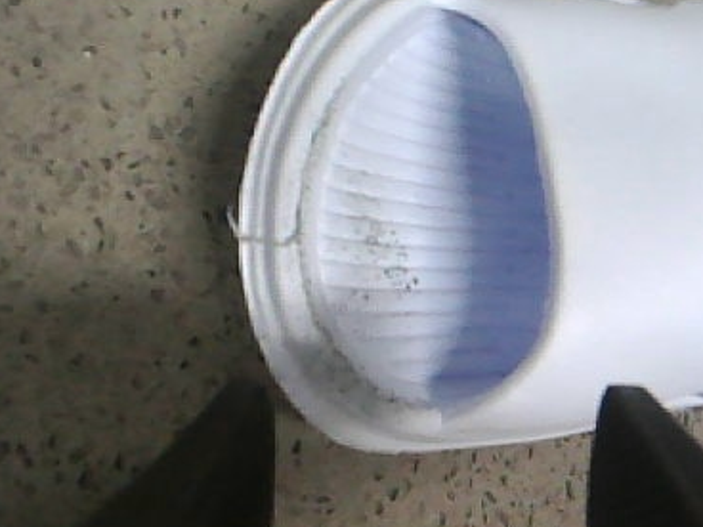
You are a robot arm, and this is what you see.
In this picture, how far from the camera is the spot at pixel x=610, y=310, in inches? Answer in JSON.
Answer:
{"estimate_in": 6.5}
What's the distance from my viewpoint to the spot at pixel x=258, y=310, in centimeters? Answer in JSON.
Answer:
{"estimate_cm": 15.2}
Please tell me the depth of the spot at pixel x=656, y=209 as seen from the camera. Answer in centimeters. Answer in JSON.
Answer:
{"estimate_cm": 17.0}
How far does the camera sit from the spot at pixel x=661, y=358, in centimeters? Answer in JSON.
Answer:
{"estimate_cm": 17.1}
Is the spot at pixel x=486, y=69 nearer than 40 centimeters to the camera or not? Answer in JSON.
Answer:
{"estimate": true}
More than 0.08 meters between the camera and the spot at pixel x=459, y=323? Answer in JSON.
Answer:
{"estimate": true}
